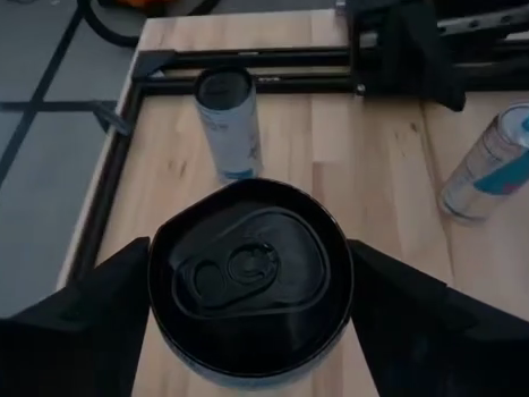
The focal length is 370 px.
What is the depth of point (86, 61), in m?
2.008
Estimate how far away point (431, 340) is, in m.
0.069
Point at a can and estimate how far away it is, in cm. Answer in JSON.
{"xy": [528, 134], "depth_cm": 29.2}
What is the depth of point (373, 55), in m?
0.295
